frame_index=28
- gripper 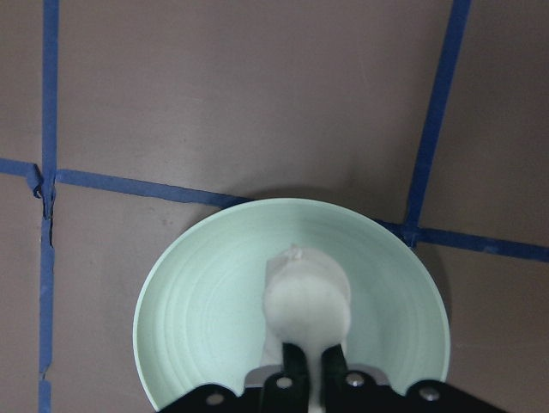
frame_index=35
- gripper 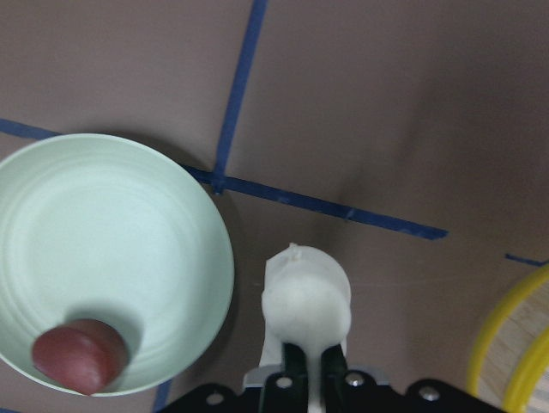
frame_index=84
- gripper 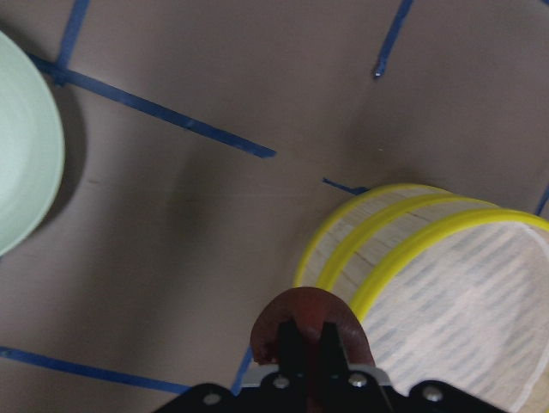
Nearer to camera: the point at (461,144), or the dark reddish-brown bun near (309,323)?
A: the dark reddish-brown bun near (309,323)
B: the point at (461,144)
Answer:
A
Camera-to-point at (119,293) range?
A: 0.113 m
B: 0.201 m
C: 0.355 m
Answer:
C
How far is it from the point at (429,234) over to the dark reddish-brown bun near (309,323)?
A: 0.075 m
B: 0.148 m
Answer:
B
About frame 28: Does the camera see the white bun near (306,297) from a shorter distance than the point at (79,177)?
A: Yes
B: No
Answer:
A
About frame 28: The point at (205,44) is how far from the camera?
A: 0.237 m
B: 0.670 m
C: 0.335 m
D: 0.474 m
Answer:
A
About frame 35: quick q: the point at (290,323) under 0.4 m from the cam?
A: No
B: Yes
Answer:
B
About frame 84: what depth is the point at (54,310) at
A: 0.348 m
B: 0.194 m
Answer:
A
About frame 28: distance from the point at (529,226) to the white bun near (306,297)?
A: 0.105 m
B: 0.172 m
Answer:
B
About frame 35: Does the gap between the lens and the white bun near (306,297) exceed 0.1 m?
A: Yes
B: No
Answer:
A
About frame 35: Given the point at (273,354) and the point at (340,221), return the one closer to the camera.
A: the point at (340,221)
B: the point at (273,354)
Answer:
B
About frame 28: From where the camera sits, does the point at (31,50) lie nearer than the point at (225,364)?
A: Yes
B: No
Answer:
A
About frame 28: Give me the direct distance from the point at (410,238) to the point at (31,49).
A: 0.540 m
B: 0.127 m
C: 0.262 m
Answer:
C
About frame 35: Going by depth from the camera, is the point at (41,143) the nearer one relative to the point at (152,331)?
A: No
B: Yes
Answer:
B
